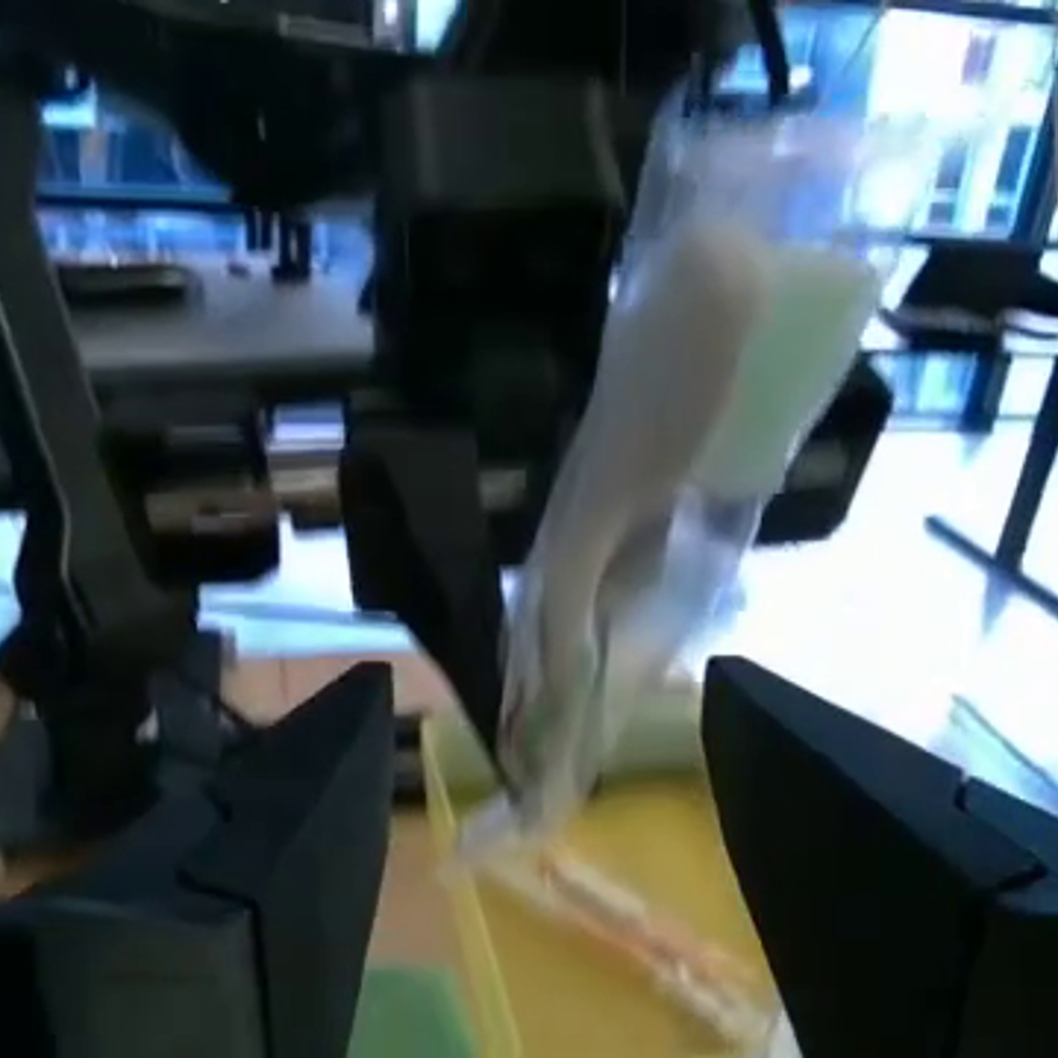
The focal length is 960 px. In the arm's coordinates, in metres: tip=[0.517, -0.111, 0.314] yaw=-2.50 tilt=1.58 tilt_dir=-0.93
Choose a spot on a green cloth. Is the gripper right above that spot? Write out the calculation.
Green cloth: pixel (407, 1003)
Spot straight below the gripper: below the image
Offset right in the image ≈ -0.026 m
Offset up in the image ≈ 0.226 m
Image right, in the arm's axes = (cos(yaw), sin(yaw)) = (cos(-2.50), sin(-2.50)) = (-0.801, -0.598)
Image up, in the arm's axes = (-sin(yaw), cos(yaw)) = (0.598, -0.801)
Move = offset right × image right + offset up × image up = -0.026 × (-0.801, -0.598) + 0.226 × (0.598, -0.801) = (0.156, -0.165) m
New position = tip + move = (0.517, -0.111) + (0.156, -0.165) = (0.673, -0.276) m
Distance to move = √(0.156² + (-0.165)²) = 0.227 m
Lined up (within 0.02 m)? 0.227 ≥ 0.02, so no
